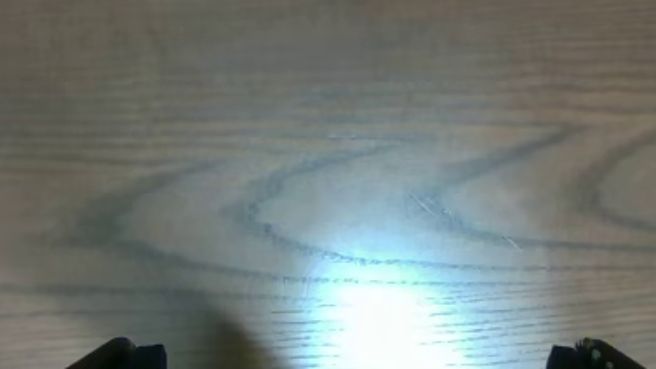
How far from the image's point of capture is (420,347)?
36.1cm

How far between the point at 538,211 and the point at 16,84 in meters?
0.319

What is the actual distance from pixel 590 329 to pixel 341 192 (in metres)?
0.184

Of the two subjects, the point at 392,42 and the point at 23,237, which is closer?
the point at 392,42

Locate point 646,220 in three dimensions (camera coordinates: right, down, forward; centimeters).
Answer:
(19.7, 2.2, 33.9)

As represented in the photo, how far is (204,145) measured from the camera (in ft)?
1.113

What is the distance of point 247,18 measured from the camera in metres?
0.323

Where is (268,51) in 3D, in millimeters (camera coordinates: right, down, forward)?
(-34, -77, 327)

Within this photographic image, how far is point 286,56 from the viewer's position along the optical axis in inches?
12.88

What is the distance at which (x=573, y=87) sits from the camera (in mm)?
325

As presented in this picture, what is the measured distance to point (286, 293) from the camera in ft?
1.171

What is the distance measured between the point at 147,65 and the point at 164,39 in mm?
18

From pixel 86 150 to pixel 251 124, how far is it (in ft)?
0.327

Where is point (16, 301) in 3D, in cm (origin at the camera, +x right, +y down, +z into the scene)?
(-19.4, 7.3, 36.4)

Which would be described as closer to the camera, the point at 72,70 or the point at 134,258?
the point at 72,70

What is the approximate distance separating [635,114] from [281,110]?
212 mm

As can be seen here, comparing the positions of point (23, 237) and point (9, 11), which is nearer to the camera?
point (9, 11)

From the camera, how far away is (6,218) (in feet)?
1.158

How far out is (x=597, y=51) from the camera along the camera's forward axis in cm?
32.0

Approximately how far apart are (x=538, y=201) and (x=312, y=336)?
0.540 ft

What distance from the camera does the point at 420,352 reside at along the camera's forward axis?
362 millimetres
